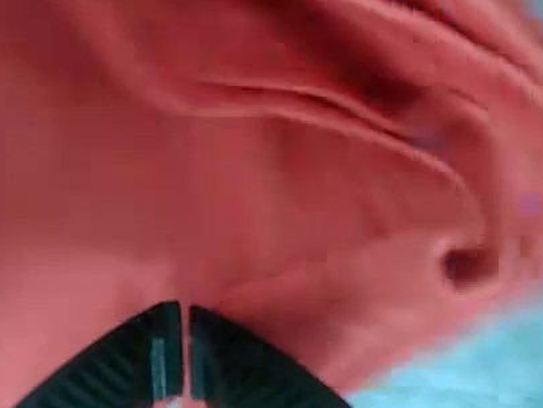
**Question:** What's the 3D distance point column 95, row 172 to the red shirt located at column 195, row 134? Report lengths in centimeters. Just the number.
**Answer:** 2.5

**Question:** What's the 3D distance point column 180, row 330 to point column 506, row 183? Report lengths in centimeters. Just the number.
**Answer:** 8.4

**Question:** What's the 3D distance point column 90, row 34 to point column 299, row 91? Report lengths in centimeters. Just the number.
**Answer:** 4.7

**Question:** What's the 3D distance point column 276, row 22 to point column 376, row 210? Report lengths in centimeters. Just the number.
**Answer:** 5.0

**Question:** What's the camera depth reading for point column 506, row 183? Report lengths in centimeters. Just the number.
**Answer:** 14.8

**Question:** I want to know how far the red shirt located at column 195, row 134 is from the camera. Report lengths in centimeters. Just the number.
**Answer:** 13.8

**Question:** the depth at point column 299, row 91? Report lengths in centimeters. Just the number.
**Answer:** 13.7

